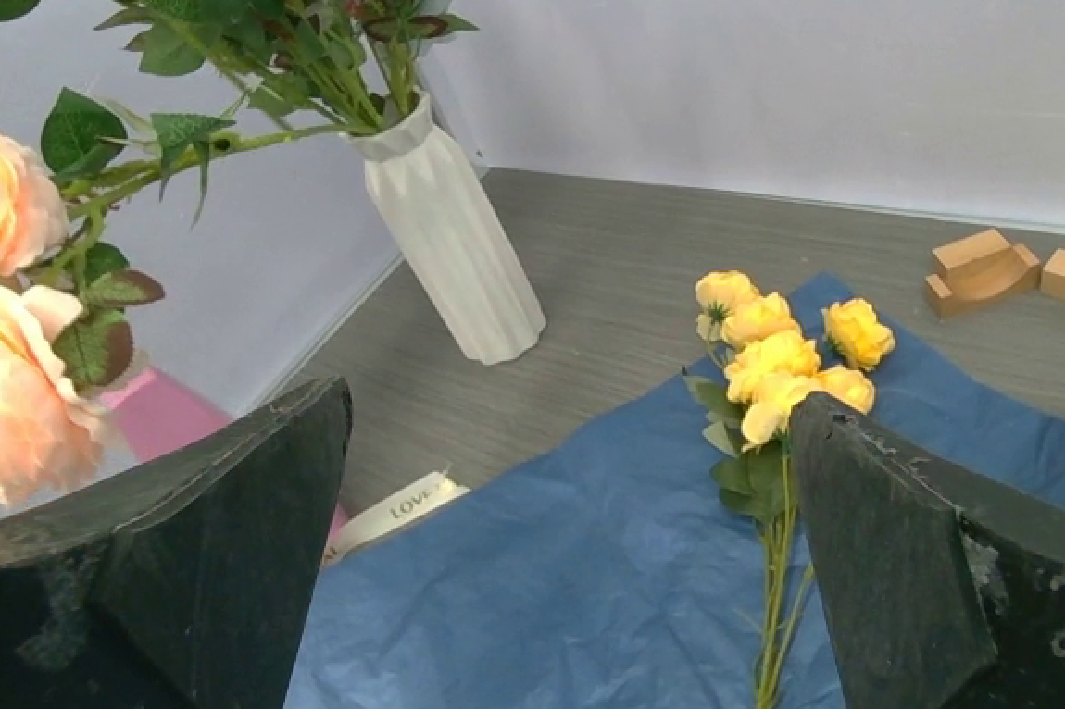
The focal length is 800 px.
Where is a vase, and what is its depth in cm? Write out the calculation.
Position in the image: (421, 176)
Opposite edges: (408, 261), (493, 212)
Size in the image = sqrt((493 - 408)^2 + (261 - 212)^2) = 98 px
Real size ≈ 7.8 cm
Distance from the camera = focal length * real size / size in the image = 800 * 7.8 / 98 = 63.7 cm
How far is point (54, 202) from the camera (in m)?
0.252
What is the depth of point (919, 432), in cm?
53.0
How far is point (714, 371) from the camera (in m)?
0.626
